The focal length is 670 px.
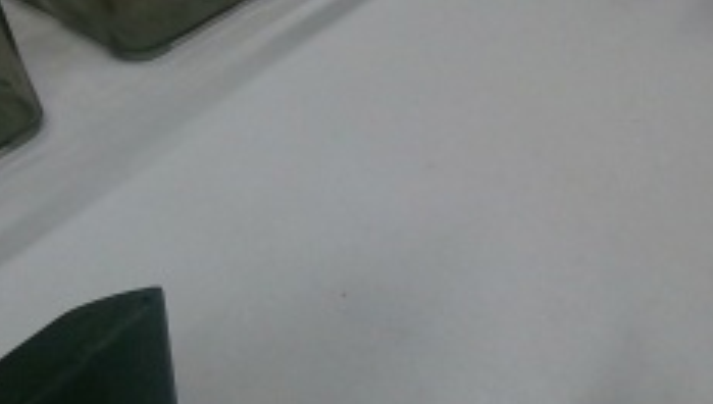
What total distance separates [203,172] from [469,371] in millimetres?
91

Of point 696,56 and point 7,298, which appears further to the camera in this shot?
point 696,56

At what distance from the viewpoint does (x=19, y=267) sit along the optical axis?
164 millimetres

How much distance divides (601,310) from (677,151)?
0.07 m

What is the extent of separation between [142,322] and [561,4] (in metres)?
0.22

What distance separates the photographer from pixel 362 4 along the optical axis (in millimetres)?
250

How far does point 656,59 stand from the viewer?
0.23 m

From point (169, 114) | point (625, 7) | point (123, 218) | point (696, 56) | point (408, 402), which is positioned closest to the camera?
point (408, 402)

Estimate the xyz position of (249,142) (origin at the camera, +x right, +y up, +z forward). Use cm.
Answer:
(-3.0, 1.7, 19.7)

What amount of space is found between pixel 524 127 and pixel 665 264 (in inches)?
2.45

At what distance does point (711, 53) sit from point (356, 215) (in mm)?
157

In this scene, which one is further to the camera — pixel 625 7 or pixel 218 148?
pixel 625 7

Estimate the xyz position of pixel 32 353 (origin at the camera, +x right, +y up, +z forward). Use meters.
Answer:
(-0.036, -0.017, 0.076)

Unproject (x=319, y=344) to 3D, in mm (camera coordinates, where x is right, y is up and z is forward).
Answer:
(-8, -32, 150)

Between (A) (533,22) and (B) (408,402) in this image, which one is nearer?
(B) (408,402)

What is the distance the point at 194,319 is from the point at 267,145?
0.200 feet

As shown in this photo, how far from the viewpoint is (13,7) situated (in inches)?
9.36

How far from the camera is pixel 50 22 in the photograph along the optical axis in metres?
0.23

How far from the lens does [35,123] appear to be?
0.641 feet

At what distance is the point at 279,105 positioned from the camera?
209 millimetres

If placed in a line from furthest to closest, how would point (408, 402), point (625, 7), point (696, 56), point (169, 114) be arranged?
point (625, 7), point (696, 56), point (169, 114), point (408, 402)

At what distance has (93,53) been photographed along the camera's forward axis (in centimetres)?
22.3

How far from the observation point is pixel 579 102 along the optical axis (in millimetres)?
215
